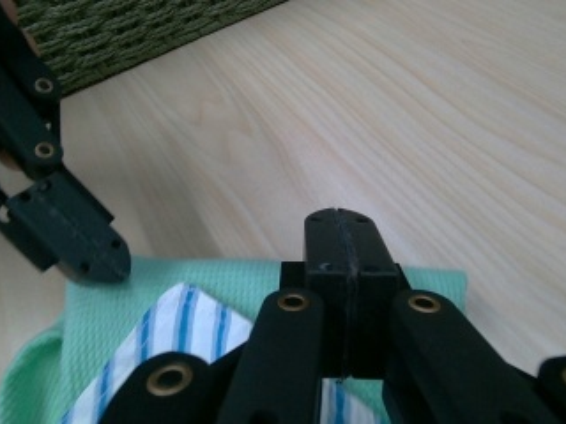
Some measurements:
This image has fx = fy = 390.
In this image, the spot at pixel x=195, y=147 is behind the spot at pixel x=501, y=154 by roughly 3.3cm.
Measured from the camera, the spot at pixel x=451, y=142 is 20.8cm away.
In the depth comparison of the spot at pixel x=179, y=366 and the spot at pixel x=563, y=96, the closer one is the spot at pixel x=179, y=366.
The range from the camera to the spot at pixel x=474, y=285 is 16.3cm.
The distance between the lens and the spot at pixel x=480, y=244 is 17.3cm.
